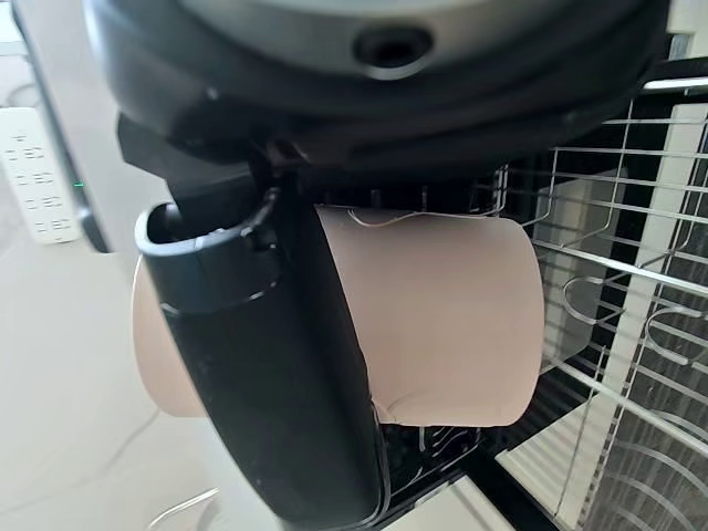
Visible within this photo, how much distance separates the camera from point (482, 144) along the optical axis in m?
0.055

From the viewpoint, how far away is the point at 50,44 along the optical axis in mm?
159

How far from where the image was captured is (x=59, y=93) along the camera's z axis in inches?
6.70

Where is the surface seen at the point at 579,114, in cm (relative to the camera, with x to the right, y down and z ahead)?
(3.5, -2.5, 5.1)

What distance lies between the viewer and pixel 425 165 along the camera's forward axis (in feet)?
0.198

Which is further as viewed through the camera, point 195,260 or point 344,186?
point 344,186

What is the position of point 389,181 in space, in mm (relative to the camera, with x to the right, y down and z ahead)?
(8, -21, 73)

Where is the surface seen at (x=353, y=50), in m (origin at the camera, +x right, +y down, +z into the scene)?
(0.000, -0.029, 0.042)

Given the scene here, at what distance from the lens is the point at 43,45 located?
16.0 centimetres

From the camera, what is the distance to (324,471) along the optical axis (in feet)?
0.235

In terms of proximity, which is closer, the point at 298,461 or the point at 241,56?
the point at 241,56

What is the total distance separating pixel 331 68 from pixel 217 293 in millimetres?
37

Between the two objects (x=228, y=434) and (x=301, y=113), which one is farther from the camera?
(x=228, y=434)

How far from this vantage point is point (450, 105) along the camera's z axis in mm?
47

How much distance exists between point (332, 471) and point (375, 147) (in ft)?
0.217

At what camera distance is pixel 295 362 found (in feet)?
0.198

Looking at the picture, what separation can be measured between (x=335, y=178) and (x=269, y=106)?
31 mm

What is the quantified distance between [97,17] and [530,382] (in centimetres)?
12.7

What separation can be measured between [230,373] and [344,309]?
1.00 inches

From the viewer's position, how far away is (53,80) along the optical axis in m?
0.167
